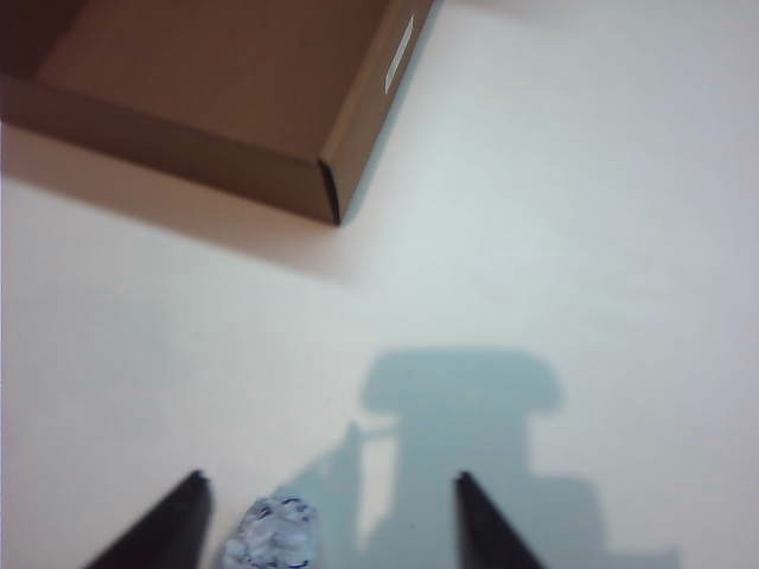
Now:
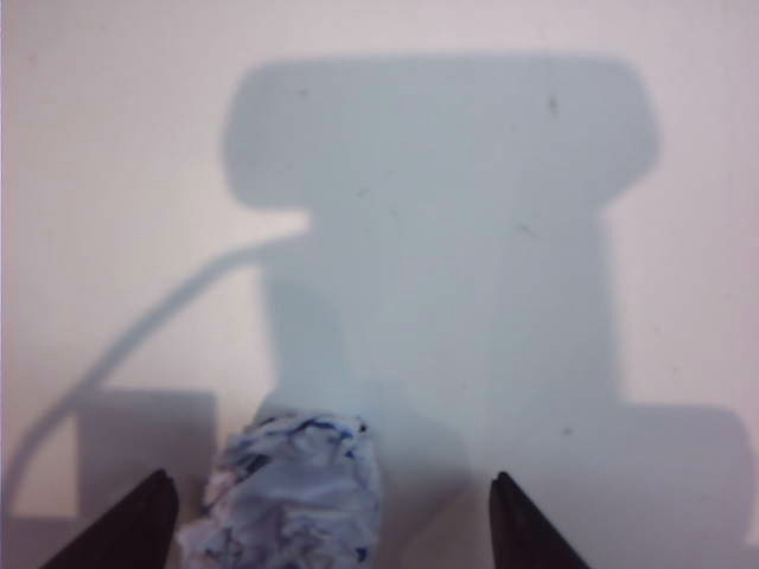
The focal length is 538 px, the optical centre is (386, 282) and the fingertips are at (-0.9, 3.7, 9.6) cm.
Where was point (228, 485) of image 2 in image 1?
[251, 524]
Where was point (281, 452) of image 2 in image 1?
[277, 509]
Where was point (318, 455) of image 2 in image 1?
[292, 514]
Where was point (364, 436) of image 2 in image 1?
[313, 510]
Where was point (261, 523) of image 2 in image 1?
[263, 544]
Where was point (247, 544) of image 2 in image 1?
[254, 556]
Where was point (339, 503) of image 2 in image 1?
[298, 537]
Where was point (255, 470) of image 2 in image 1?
[265, 516]
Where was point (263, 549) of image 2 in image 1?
[261, 557]
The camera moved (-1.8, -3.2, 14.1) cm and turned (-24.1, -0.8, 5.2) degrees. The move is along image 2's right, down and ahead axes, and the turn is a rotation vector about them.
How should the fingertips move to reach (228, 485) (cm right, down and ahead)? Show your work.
Same point in image 1: (251, 524)
Lens distortion: small
Without the rotation = (251, 524) rotated by (24.1, 0.8, -5.2) degrees = (282, 293)
Parallax in y = 293 − 485 = -192 px
Pixels from centre = 293 − 282 = 11 px
Depth = (focal length × move down − pixels from centre × move ahead) ÷ parallax = (538 × (-3.2) − 11 × 14.1) ÷ (-192) = (-1721.6 − 155.1) ÷ (-192) = -1876.7 ÷ (-192) = 9.8 cm
Right of the camera = (x − centre x) × depth ÷ focal length = (228 − 386) × 9.8 ÷ 538 = -2.9 cm
Down from the camera = (y − centre y) × depth ÷ focal length = (485 − 282) × 9.8 ÷ 538 = 3.7 cm
Offset = (right, down, depth) − fingertips = (-2.9, 3.7, 9.8) − (-0.9, 3.7, 9.6) = (-2.0, 0.0, 0.2) cm
Between the fingers? yes
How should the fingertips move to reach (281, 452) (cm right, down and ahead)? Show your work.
Same point in image 1: (277, 509)
Lens distortion: small
Without the rotation = (277, 509) rotated by (24.1, 0.8, -5.2) degrees = (303, 278)
Parallax in y = 278 − 452 = -174 px
Pixels from centre = 278 − 282 = -4 px
Depth = (focal length × move down − pixels from centre × move ahead) ÷ parallax = (538 × (-3.2) − (-4) × 14.1) ÷ (-174) = (-1721.6 − (-56.4)) ÷ (-174) = -1665.2 ÷ (-174) = 9.6 cm
Right of the camera = (x − centre x) × depth ÷ focal length = (281 − 386) × 9.6 ÷ 538 = -1.9 cm
Down from the camera = (y − centre y) × depth ÷ focal length = (452 − 282) × 9.6 ÷ 538 = 3.0 cm
Offset = (right, down, depth) − fingertips = (-1.9, 3.0, 9.6) − (-0.9, 3.7, 9.6) = (-1.0, -0.7, 0.0) cm
Between the fingers? yes
